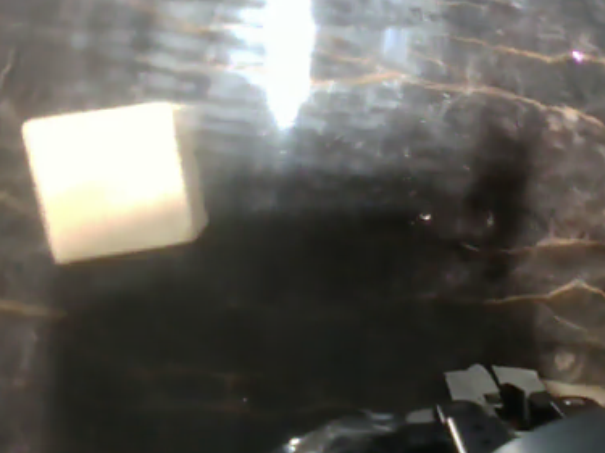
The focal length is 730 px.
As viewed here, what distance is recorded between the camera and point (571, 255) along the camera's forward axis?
0.321 meters

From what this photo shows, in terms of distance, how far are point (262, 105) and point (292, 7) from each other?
42mm

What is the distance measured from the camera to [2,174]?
1.005 ft

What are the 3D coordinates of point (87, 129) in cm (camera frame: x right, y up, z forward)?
(-7.3, 3.3, 25.8)

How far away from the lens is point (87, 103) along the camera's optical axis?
30.3 cm

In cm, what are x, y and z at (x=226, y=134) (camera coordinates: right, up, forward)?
(-3.1, 3.8, 30.7)

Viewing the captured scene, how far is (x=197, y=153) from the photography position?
0.308m

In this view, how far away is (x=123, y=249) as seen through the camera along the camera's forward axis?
0.865ft

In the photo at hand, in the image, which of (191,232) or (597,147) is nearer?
(191,232)

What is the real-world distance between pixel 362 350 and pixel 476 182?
3.54 inches

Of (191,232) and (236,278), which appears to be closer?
(191,232)

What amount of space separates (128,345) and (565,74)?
0.725 feet

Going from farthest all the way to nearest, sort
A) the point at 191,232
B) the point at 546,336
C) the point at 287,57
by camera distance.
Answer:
the point at 546,336 > the point at 287,57 > the point at 191,232

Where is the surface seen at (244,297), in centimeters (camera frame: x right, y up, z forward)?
(-2.5, -3.1, 31.8)

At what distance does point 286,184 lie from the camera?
12.25 inches

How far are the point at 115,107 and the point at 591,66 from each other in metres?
0.202

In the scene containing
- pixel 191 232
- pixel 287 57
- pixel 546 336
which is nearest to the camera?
pixel 191 232

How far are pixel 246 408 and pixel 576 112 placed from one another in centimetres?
19.5

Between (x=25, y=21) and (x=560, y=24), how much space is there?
0.219 meters

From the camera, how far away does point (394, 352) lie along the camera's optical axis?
32.4 centimetres

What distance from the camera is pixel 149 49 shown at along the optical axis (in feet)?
0.987

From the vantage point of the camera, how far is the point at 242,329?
1.049 feet
